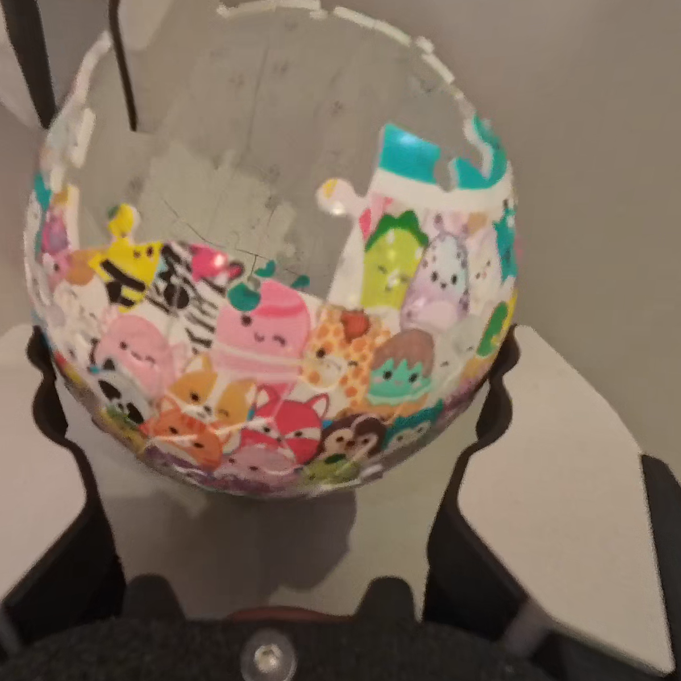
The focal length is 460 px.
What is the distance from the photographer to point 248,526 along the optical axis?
177 millimetres

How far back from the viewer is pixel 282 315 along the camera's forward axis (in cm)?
7.5

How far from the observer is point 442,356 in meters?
0.091

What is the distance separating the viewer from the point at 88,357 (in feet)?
0.270

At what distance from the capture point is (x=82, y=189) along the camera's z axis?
7.7cm

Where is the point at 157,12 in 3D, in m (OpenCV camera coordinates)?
(-0.033, -0.058, 0.078)

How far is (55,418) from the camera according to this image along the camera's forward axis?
8.9 cm

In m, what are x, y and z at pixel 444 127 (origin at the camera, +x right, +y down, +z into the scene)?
(0.018, -0.040, 0.089)

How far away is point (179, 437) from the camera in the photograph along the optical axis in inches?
3.38

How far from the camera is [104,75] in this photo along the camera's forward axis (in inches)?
3.35

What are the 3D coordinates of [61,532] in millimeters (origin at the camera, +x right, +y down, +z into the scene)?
(-40, 27, 60)

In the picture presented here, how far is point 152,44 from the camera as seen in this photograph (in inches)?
3.17

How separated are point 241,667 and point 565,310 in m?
0.222

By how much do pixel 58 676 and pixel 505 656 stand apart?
0.048m
